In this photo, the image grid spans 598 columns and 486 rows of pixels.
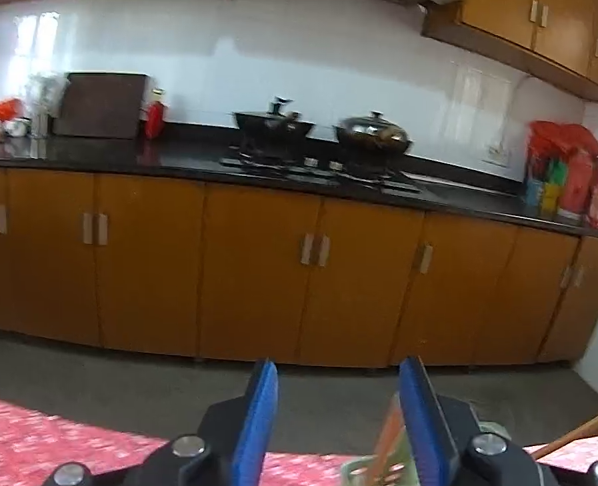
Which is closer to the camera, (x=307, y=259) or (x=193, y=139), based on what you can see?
(x=307, y=259)

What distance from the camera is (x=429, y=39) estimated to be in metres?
1.714

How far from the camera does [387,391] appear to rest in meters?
1.520

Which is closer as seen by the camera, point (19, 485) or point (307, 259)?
point (19, 485)

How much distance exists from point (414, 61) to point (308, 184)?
94.3 centimetres

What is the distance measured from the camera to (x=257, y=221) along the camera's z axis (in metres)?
1.330

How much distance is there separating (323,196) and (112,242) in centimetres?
72.6

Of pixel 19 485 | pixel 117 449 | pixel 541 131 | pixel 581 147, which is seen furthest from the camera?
pixel 541 131

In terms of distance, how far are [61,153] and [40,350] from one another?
768 millimetres

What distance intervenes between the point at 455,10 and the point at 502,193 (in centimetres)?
100.4

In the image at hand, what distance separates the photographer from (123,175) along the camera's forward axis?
4.016ft

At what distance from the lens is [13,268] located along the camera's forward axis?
1266 millimetres

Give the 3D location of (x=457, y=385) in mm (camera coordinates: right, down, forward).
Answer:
(672, 610, 1591)

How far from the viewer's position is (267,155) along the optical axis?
58.90 inches

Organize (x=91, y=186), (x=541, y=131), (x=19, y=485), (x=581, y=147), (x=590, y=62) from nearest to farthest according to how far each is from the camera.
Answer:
(x=19, y=485)
(x=91, y=186)
(x=590, y=62)
(x=581, y=147)
(x=541, y=131)

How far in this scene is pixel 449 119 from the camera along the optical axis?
1843 millimetres

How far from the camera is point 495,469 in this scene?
62mm

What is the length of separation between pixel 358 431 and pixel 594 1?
7.219 ft

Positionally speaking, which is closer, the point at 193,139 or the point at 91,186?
the point at 91,186

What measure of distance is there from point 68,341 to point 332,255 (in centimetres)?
107.5

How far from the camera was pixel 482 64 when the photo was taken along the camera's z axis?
5.806 ft

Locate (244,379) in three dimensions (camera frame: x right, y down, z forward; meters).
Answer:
(-0.214, 0.513, 1.486)

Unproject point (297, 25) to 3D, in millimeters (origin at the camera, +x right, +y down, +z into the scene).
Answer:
(-28, -970, 1644)
